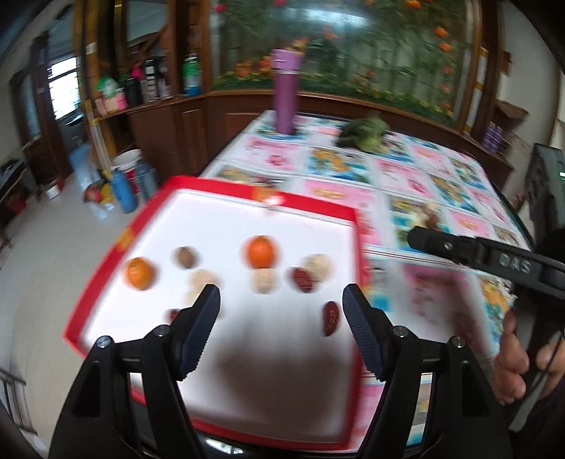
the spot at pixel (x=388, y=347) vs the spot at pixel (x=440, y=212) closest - the spot at pixel (x=388, y=347)
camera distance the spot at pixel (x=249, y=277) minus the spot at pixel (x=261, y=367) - 0.059 meters
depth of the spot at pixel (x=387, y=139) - 0.514 meters
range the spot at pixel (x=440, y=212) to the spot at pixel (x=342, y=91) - 1.123 meters
